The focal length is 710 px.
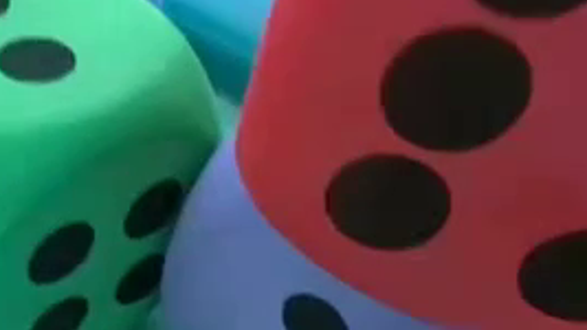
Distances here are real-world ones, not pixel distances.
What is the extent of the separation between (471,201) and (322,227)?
0.072ft

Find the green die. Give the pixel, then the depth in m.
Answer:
[12,137], 0.128 m

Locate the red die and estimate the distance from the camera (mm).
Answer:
(570, 80), 94 mm

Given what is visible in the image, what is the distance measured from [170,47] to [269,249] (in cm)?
5.2

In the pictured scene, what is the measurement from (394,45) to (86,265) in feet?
0.290

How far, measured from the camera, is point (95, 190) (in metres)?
0.142

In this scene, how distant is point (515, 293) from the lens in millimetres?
113

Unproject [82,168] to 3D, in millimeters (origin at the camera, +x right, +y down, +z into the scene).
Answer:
(-42, 0, 137)

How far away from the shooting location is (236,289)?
6.02 inches

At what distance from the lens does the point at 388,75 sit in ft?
0.322

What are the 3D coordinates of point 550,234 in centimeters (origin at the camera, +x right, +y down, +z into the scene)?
(3.4, 1.0, 10.6)

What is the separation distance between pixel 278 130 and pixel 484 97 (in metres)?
0.028

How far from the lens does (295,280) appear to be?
0.143 meters

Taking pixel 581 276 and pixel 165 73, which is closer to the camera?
pixel 581 276

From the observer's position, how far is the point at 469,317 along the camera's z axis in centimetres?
11.8

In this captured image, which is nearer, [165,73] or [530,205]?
[530,205]

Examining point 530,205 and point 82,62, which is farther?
point 82,62

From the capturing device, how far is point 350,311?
0.456ft

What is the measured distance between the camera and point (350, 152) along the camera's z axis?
0.346ft
